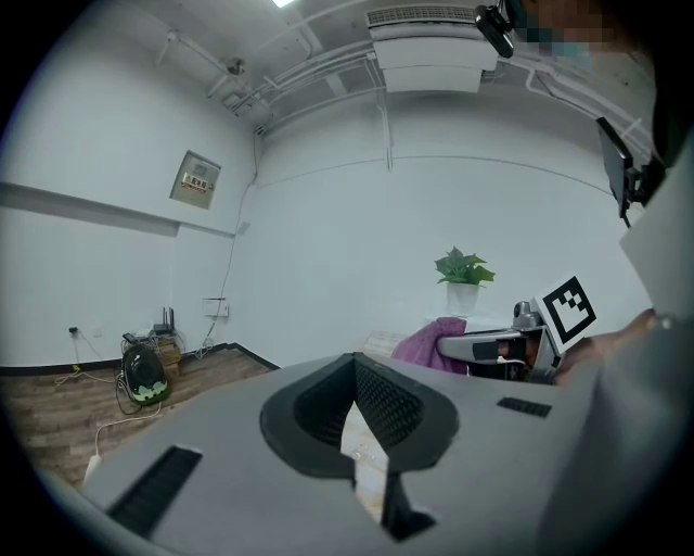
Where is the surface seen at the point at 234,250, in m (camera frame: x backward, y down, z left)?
(-1.779, -0.310, 1.416)

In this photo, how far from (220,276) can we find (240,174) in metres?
1.30

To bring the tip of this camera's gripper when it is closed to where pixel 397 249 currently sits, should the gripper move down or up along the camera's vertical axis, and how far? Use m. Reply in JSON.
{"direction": "up", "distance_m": 0.245}

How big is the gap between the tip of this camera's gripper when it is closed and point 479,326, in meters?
0.45

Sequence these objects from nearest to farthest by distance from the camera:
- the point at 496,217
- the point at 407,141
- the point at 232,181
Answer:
the point at 496,217
the point at 407,141
the point at 232,181

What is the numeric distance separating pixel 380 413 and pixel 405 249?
1.17 metres

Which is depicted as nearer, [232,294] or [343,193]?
[343,193]

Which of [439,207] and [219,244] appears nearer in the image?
[439,207]

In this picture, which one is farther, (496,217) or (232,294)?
(232,294)

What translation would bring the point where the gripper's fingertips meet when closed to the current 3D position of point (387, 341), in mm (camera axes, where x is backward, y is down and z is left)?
(-774, 325, -212)

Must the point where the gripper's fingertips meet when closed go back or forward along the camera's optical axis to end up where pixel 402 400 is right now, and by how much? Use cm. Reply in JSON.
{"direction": "back", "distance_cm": 4.7}

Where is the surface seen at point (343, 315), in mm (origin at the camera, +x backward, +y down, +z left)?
(-1291, 323, 48)

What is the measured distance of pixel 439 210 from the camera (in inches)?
41.95

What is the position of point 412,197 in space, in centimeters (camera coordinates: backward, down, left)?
(-113.7, -59.8, -48.4)

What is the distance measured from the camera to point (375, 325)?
3.917 ft

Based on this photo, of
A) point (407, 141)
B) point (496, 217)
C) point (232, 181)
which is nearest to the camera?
point (496, 217)

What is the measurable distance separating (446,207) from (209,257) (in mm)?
2362

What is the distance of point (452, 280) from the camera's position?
0.44 metres

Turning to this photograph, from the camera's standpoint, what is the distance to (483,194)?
947mm

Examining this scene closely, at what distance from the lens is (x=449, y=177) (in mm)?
1039

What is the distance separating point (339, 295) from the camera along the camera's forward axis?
1309 mm

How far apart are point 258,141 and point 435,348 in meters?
2.88

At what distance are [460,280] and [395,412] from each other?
0.47 metres

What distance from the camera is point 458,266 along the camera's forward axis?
1.453 ft

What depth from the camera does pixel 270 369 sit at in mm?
1537

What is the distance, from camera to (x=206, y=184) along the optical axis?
1331 mm

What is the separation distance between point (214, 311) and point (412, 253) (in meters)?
2.16
